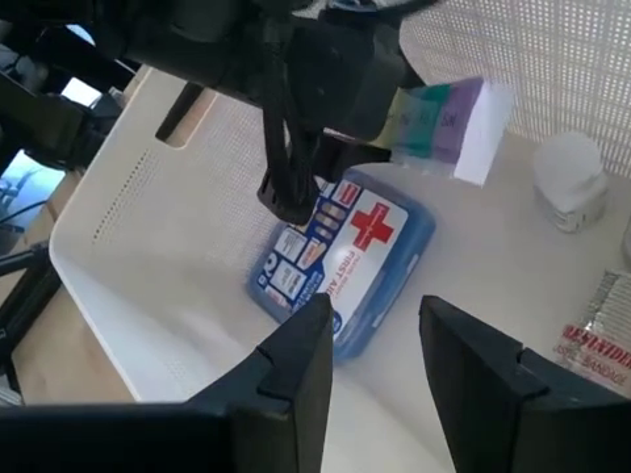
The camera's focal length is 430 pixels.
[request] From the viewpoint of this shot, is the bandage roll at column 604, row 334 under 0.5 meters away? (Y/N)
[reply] Y.
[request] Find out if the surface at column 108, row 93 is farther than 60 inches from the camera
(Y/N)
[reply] N.
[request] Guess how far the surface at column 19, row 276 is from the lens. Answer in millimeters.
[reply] 753 millimeters.
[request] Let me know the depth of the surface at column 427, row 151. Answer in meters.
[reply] 0.219 meters.
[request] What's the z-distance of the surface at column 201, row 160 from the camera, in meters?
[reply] 0.349 meters.
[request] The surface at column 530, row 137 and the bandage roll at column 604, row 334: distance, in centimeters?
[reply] 17.1 centimeters.
